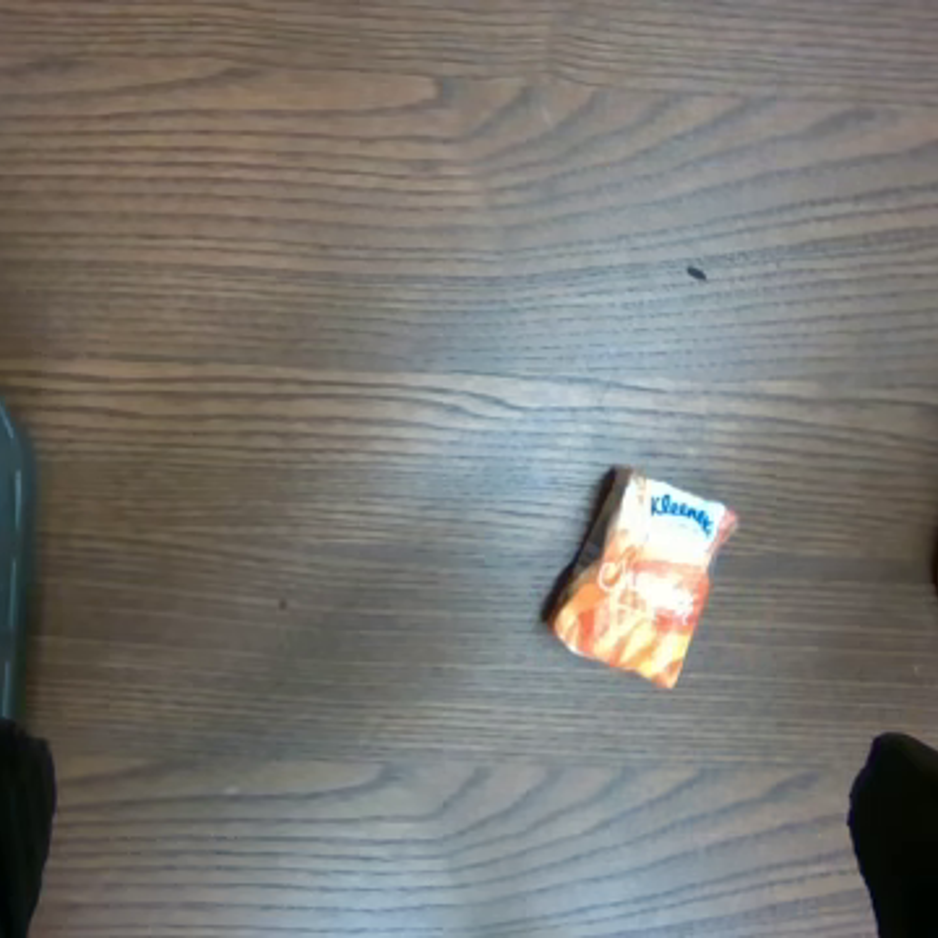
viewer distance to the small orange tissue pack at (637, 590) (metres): 0.324
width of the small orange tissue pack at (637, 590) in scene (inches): 1.9
